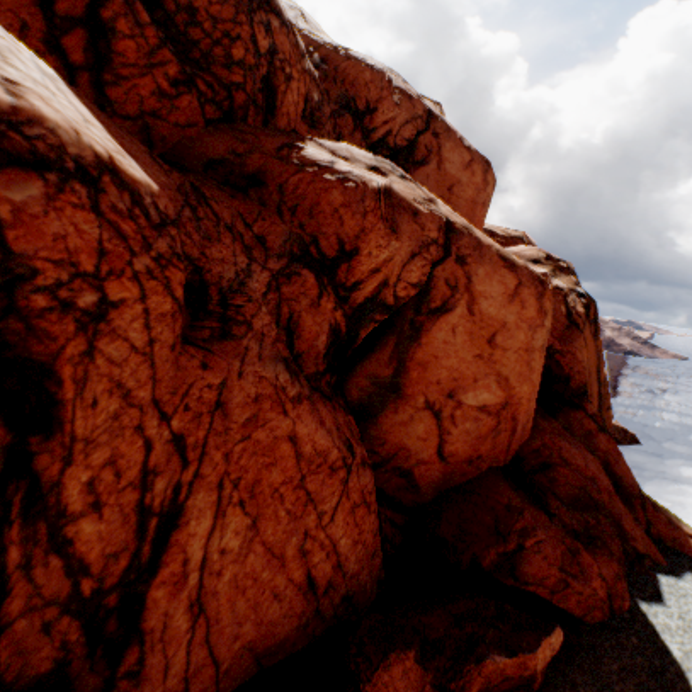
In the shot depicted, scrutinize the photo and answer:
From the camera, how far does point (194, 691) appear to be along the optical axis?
39.4 ft

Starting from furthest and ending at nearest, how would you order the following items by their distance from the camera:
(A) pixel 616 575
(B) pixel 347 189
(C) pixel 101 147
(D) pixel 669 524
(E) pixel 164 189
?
1. (D) pixel 669 524
2. (A) pixel 616 575
3. (B) pixel 347 189
4. (E) pixel 164 189
5. (C) pixel 101 147

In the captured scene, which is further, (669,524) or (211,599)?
(669,524)

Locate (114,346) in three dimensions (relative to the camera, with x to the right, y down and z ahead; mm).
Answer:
(-3659, -51, 8983)

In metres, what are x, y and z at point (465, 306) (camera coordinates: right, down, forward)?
(4.79, -1.63, 21.39)

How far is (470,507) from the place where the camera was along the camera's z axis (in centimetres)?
2095

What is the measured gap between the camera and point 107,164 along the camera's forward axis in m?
9.02

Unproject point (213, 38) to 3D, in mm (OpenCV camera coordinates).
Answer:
(-4355, -10196, 17329)

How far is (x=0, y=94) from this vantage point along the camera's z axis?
7.34 meters

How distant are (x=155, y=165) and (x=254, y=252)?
162 inches

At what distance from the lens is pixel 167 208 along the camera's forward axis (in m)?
10.4

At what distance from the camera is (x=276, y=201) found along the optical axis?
1685 centimetres

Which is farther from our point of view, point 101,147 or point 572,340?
point 572,340

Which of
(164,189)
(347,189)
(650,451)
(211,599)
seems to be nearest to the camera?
(164,189)

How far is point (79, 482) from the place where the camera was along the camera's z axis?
8985 mm

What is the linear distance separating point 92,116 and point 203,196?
343cm

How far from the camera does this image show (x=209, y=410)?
473 inches

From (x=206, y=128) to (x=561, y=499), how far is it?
63.5 ft

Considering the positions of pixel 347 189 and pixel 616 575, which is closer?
pixel 347 189

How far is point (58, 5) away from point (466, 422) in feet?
61.8

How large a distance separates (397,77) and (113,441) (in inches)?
1147

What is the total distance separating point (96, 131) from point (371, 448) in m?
14.2

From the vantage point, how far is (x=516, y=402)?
2285cm
